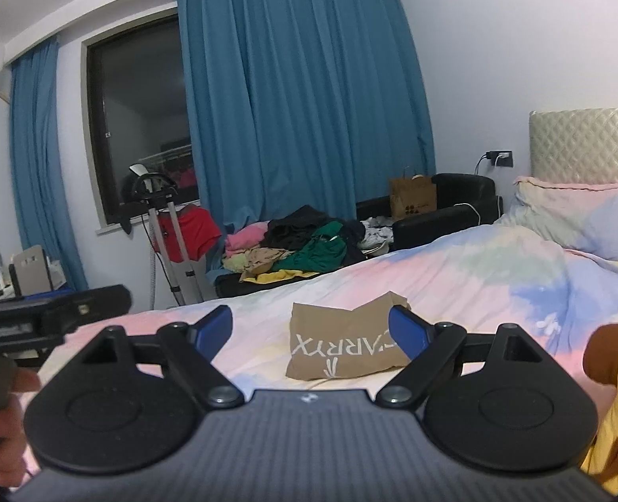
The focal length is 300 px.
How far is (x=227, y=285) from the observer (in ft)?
4.58

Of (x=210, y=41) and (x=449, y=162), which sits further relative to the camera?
(x=449, y=162)

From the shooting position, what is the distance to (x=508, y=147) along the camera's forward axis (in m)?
1.16

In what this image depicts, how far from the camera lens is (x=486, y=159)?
1.35 metres

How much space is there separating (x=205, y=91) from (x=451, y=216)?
5.008 feet

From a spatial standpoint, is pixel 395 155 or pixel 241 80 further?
pixel 395 155

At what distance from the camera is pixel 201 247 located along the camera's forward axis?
1.47 metres

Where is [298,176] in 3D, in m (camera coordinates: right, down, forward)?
(-0.064, -0.456, 1.769)

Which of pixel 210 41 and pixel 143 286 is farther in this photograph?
pixel 143 286

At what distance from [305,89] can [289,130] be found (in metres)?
0.28

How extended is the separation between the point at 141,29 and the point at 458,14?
2110 mm

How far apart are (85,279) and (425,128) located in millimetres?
2637

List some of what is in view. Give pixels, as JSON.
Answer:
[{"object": "yellow sleeve", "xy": [607, 449]}, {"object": "pastel tie-dye bedspread", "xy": [484, 279]}]

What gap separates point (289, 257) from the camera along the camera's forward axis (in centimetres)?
143.0

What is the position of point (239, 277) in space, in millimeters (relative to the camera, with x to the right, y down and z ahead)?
(-348, 134, 1451)

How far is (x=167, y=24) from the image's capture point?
1448 mm

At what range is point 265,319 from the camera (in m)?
0.70

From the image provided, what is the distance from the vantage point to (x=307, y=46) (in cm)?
153.0
